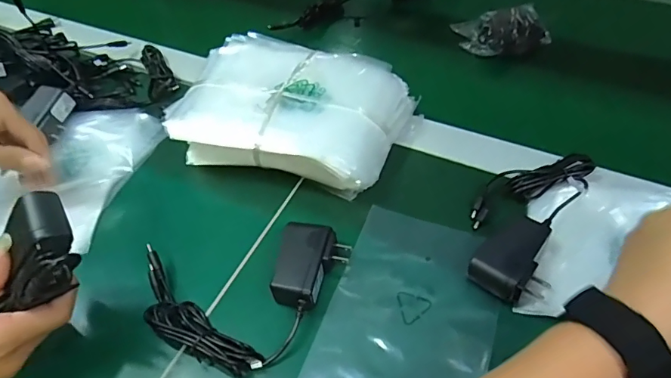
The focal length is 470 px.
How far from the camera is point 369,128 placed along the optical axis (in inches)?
18.19

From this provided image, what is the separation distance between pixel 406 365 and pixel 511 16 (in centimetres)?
50.1

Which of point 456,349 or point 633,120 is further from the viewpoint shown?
point 633,120

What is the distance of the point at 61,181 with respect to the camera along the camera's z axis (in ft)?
1.620

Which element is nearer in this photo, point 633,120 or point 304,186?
point 304,186

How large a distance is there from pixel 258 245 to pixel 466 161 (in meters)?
0.233

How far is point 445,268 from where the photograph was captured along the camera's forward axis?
0.408 m

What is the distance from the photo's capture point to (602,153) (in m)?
0.727

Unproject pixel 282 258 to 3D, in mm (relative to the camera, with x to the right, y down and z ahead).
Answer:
(-45, 59, 397)

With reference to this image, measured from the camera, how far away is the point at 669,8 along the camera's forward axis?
69.2cm

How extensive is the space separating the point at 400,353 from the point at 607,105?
532mm

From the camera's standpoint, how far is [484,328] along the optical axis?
1.232 ft

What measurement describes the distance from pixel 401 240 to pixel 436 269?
0.146 ft

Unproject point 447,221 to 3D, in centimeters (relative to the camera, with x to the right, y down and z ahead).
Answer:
(12.7, 3.6, 52.7)

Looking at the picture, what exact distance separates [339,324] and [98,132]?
366 mm

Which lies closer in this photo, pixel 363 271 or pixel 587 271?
pixel 587 271

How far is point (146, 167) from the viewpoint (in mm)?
509

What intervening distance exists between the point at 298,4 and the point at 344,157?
27.03 inches

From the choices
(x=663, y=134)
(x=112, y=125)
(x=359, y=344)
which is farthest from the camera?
(x=663, y=134)

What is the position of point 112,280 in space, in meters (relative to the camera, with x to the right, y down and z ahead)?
(-0.205, 0.083, 0.428)

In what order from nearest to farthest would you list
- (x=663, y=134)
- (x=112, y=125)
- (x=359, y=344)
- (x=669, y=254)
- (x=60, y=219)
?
1. (x=669, y=254)
2. (x=60, y=219)
3. (x=359, y=344)
4. (x=112, y=125)
5. (x=663, y=134)

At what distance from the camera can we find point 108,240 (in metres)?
0.452

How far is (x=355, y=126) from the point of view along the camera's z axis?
17.94 inches
